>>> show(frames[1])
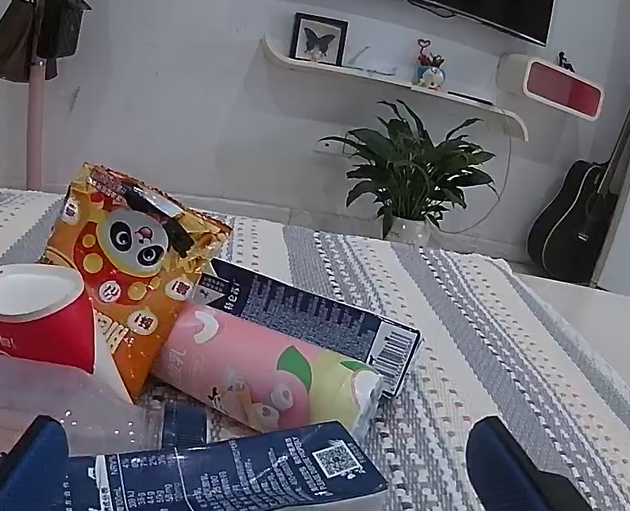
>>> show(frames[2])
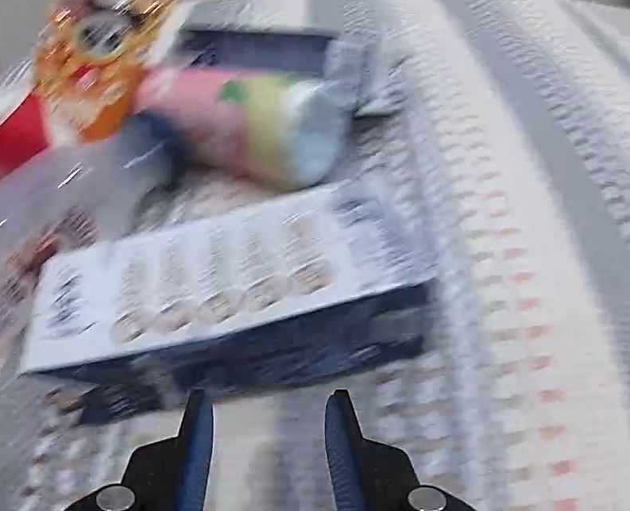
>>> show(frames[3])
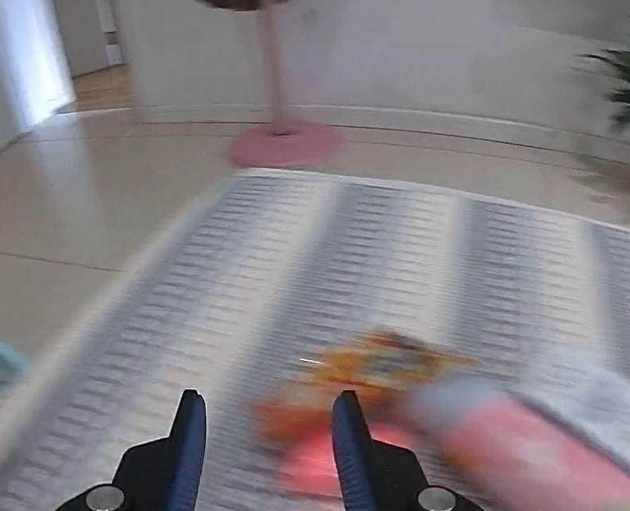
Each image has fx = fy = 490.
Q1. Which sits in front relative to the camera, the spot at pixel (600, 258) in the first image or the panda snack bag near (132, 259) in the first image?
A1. Going with the panda snack bag near (132, 259) in the first image.

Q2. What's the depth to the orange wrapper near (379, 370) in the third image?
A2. Around 264 millimetres.

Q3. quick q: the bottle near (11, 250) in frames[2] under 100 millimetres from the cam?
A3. no

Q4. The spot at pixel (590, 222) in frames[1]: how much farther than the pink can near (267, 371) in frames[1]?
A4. 1586 millimetres farther.

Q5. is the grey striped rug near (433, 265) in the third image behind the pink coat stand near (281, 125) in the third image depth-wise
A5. no

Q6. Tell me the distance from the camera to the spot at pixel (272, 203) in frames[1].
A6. That's 1767 millimetres.

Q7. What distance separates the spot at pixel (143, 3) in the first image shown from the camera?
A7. Approximately 1433 millimetres.

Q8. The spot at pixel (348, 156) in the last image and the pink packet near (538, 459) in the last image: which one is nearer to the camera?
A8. The pink packet near (538, 459) in the last image is in front.

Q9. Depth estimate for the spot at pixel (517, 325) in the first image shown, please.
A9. 436 millimetres, roughly.

